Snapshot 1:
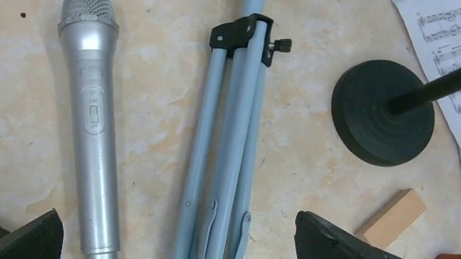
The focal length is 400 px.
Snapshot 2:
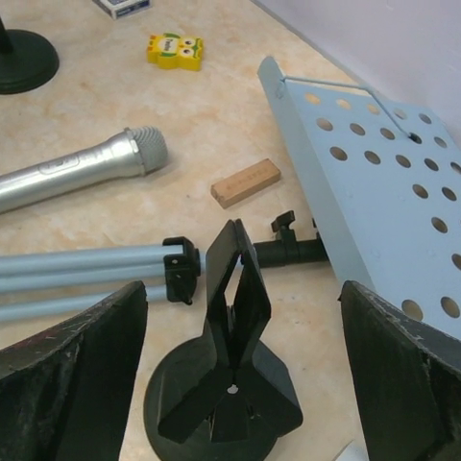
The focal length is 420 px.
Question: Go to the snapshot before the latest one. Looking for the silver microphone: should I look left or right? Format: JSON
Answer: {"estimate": "left"}

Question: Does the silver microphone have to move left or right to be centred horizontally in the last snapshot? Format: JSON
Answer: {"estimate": "right"}

